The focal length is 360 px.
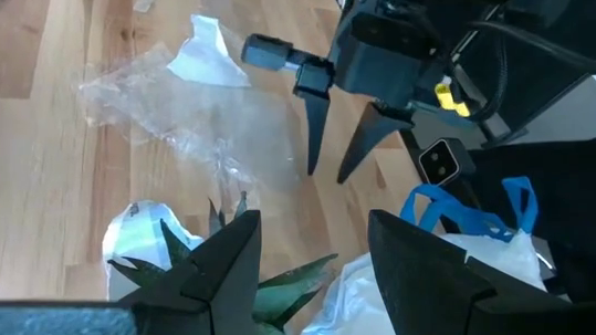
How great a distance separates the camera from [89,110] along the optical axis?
32.6 cm

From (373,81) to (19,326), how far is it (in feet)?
0.686

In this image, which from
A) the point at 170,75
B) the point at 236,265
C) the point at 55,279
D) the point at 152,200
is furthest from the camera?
the point at 170,75

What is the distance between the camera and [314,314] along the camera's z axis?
0.298 metres

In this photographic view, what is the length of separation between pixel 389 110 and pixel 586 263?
75.1 cm

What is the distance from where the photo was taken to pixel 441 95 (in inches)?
10.15

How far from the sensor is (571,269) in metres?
0.784

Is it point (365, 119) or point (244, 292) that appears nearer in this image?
point (244, 292)

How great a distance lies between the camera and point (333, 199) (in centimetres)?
36.9

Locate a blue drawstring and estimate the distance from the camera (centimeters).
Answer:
(466, 209), 37.0 centimeters

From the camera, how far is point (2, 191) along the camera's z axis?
26.2cm

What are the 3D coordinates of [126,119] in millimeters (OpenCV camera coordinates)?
(-165, -46, 334)

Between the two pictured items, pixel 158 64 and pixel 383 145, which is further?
pixel 383 145

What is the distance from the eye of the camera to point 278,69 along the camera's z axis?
263 millimetres

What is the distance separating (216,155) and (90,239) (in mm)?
132

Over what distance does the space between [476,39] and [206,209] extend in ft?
7.265

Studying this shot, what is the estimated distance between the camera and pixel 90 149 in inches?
12.02

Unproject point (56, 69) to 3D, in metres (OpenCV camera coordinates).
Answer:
(-0.238, -0.097, 0.338)
